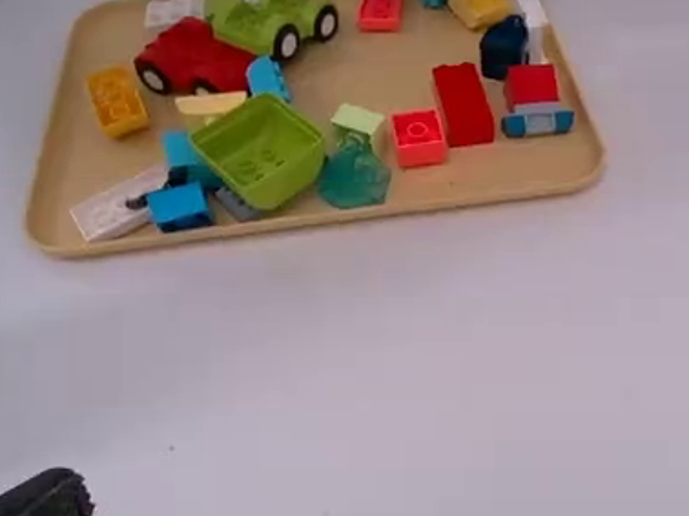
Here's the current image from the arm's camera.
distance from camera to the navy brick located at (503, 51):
50 cm
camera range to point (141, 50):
59 cm
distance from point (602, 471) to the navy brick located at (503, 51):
30 cm
